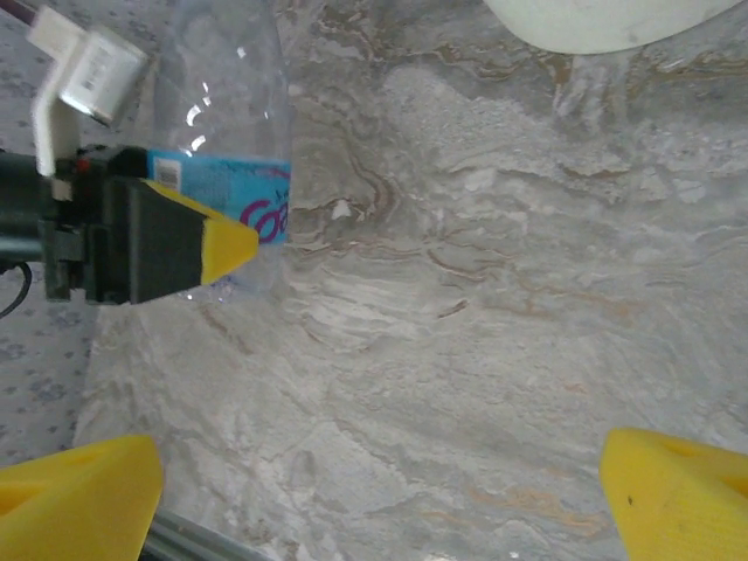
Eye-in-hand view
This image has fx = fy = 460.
Question: side-to-side offset of the bottle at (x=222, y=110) from fingertips
I need it in millimetres.
Answer: 81 left

Question: Measured only along the gripper's pointing direction, how far away from the fingertips is the bottle (millimetres)?
Answer: 187

